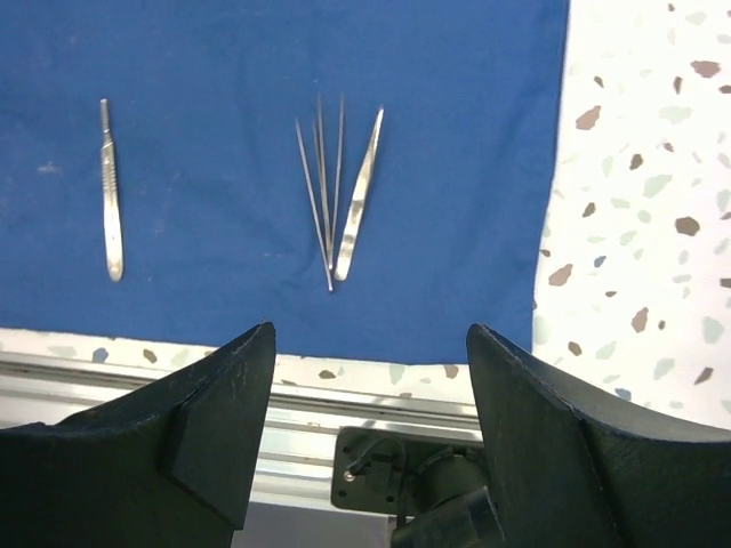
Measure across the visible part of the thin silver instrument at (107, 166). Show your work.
Physical size ≈ 13.8 cm
Endpoints: (103, 99), (116, 281)
Size in the image = √((116 - 103)² + (281 - 99)²) = 182 px
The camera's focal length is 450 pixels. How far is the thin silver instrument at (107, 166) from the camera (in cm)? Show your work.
Distance from the camera = focal length × physical size / size in the image = 450 × 13.8 / 182 = 34.1 cm
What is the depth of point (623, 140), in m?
0.335
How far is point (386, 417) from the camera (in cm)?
37.7
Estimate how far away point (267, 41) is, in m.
0.324
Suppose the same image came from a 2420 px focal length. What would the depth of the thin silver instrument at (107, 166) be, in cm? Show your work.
Distance from the camera = focal length × physical size / size in the image = 2420 × 13.8 / 182 = 183.5 cm
